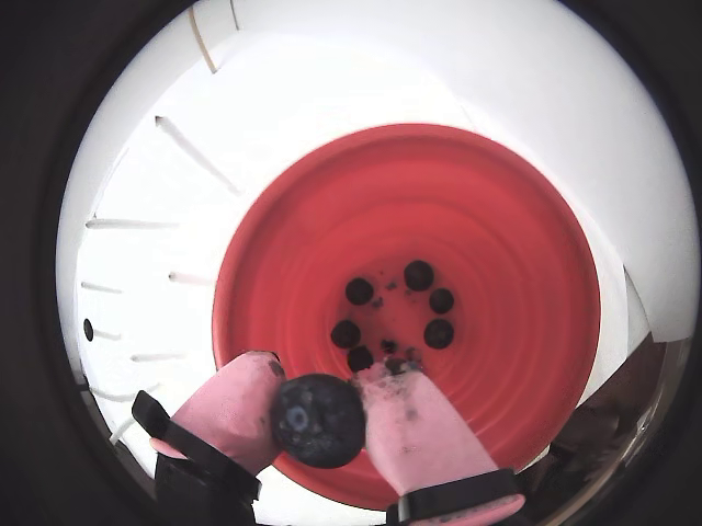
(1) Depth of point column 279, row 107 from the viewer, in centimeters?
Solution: 17.5
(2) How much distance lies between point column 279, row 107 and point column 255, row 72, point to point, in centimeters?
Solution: 1.9
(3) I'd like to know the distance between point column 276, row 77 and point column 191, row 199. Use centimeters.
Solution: 6.8
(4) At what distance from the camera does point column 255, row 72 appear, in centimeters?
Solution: 17.4
